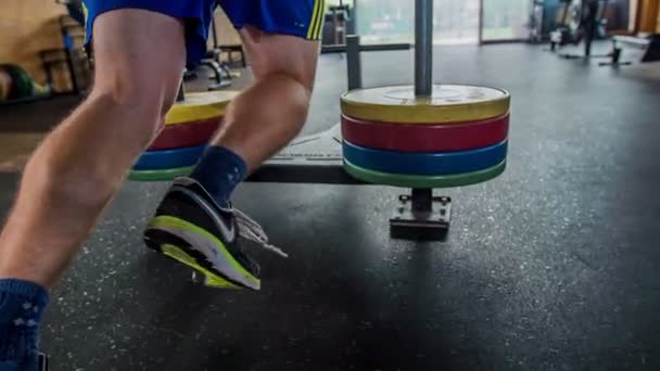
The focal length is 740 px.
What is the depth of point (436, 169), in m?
2.018
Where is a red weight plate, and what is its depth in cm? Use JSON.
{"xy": [424, 135], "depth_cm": 199.8}
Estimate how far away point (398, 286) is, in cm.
192.9
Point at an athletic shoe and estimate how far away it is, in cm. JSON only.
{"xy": [206, 237], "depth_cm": 145.6}
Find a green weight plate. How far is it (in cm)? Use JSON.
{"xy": [423, 178], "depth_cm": 202.9}
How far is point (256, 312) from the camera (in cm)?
183.6
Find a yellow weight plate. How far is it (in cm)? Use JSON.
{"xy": [426, 106], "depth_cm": 198.5}
